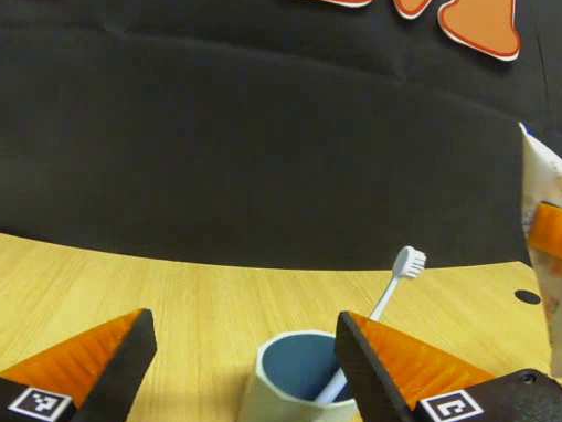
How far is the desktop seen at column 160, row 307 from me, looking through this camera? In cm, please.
37.3
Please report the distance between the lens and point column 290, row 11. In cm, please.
34.6
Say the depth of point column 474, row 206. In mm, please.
531
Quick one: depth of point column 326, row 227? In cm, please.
49.3
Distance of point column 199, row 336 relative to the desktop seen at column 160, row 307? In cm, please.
6.4
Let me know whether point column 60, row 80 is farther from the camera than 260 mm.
yep
